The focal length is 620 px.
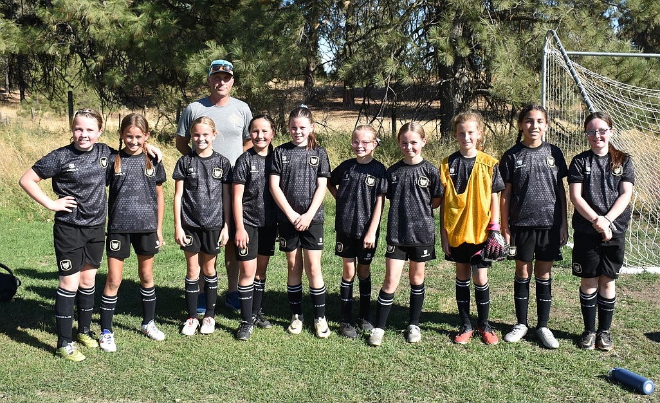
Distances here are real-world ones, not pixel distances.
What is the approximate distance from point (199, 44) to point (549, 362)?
950 centimetres

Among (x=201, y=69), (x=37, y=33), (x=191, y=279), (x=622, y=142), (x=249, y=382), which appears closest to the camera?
(x=249, y=382)

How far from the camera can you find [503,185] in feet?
13.7

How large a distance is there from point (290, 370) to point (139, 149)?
1.79 meters

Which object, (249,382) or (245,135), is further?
(245,135)

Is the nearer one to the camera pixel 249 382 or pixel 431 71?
pixel 249 382

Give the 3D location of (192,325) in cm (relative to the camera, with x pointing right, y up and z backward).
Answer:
(-100, -89, -450)

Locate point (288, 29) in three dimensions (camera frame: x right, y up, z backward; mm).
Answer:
(-713, 2956, -10711)

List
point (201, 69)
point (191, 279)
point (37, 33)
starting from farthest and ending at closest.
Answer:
point (37, 33)
point (201, 69)
point (191, 279)

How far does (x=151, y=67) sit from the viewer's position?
12.3 metres

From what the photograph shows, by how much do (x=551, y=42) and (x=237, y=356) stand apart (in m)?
7.77

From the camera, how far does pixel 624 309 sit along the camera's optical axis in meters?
5.00

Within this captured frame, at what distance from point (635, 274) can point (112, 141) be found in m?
10.9

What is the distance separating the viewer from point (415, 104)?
38.8 ft

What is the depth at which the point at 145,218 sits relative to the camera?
4.17 meters

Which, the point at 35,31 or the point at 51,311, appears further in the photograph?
the point at 35,31

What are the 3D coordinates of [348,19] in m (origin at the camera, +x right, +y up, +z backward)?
(0.34, 3.21, -11.02)

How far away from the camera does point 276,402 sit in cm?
341

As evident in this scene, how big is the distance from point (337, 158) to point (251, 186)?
7.23 meters

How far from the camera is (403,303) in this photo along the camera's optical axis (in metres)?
5.25

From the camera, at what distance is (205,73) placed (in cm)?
1041

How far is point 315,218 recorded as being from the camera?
14.2 ft

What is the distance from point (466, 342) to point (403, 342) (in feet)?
1.42
